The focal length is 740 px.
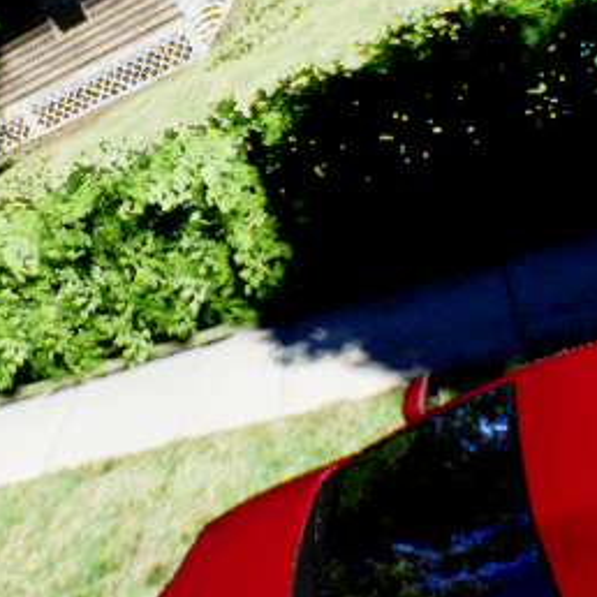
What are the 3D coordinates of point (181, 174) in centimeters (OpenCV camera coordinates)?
(-98, -103, 603)

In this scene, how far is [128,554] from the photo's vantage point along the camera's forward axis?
17.5 feet

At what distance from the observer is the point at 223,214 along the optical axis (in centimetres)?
626

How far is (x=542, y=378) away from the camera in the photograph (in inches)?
119

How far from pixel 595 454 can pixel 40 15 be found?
17009mm

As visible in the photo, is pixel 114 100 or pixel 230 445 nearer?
pixel 230 445

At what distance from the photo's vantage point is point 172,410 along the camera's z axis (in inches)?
252

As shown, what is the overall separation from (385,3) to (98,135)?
259 inches

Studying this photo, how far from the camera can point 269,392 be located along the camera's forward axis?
6.07 metres

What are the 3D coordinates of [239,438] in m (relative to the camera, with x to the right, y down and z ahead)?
(-0.49, 0.99, 5.79)

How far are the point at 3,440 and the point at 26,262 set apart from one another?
180cm

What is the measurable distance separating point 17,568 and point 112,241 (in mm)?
2692

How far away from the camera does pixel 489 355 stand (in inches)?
215

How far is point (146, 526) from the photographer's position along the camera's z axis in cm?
546

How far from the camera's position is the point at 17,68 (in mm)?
17147

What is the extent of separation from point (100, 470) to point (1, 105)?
1460 centimetres

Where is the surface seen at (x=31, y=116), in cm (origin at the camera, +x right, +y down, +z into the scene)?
(-696, -470, 1797)

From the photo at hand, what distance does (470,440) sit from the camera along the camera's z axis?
121 inches

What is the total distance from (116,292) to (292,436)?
7.44 feet
